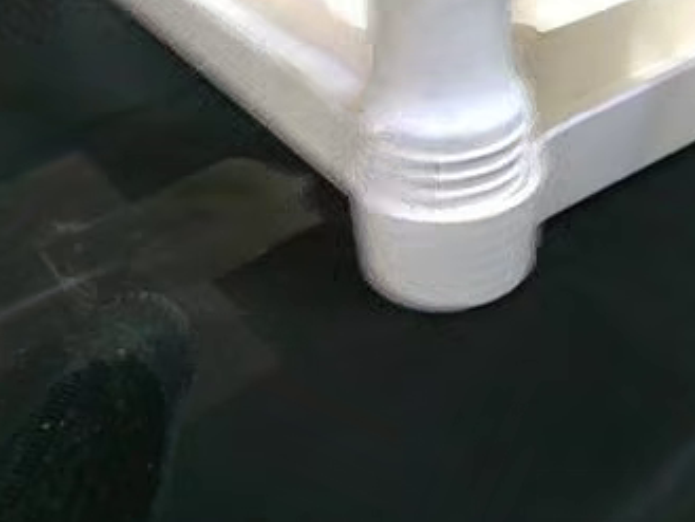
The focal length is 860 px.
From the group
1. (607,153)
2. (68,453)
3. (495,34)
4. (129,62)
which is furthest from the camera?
(129,62)

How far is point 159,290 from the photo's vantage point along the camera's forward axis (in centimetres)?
23.8

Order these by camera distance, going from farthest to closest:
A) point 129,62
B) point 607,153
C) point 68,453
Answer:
point 129,62 → point 607,153 → point 68,453

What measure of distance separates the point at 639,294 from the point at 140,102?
19.1cm

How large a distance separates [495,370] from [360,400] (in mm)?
34

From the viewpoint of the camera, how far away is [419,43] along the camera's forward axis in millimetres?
187

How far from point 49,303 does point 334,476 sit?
9.8cm

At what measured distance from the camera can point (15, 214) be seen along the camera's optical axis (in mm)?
271

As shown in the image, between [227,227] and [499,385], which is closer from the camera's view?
[499,385]

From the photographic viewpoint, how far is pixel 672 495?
18.3cm

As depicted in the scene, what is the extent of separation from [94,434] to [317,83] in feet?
0.63

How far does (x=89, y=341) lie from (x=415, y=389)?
0.422 feet

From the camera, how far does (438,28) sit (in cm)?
18.3

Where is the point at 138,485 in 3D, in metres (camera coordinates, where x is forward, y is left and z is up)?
(0.083, 0.019, -0.021)

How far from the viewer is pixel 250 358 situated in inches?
8.47

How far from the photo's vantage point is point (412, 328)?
0.22 m

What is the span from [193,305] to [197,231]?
33 millimetres

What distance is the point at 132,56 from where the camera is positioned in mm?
349

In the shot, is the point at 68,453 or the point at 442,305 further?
the point at 442,305

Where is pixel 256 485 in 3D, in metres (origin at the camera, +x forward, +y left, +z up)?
(0.188, 0.019, -0.047)

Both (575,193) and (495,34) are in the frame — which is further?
(575,193)

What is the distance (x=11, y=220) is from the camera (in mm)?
268

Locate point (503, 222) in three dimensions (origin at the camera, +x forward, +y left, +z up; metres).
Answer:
(0.210, -0.038, 0.009)
